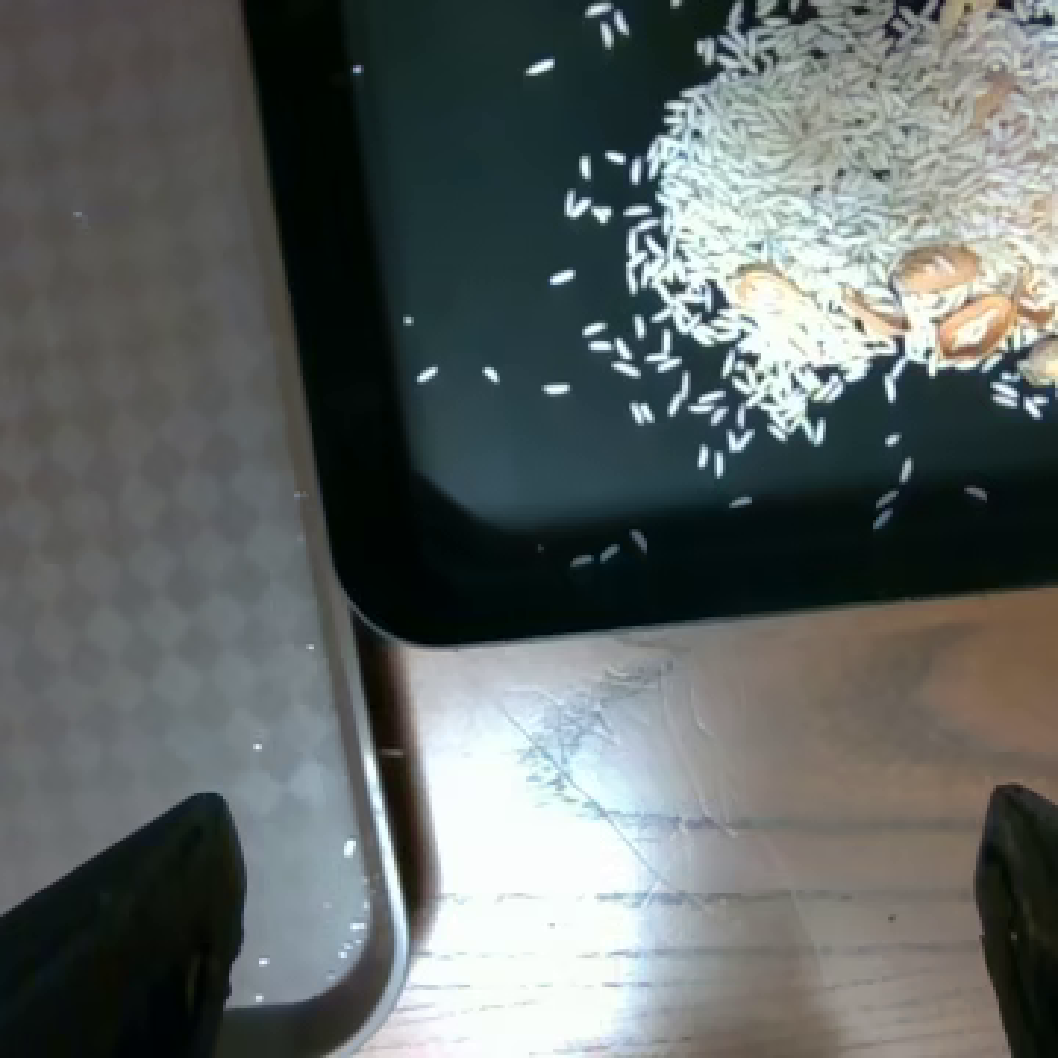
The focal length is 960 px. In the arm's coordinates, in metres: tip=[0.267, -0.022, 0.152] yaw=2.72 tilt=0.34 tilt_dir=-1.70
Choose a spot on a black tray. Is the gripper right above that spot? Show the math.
Black tray: at (486, 480)
Where the gripper would land: (652, 612)
Offset right in the image ~ -0.045 m
Offset up in the image ~ 0.030 m
Image right, in the arm's axes = (cos(yaw), sin(yaw)) = (cos(2.72), sin(2.72)) = (-0.912, 0.409)
Image up, in the arm's axes = (-sin(yaw), cos(yaw)) = (-0.409, -0.912)
Move = offset right * image right + offset up * image up = -0.045 * (-0.912, 0.409) + 0.030 * (-0.409, -0.912) = (0.029, -0.046) m
Target = tip + move = (0.267, -0.022) + (0.029, -0.046) = (0.296, -0.068) m
Distance to move = sqrt(0.029**2 + (-0.046)**2) = 0.054 m
Lined up (within 0.02 m)? 0.054 >= 0.02, so no
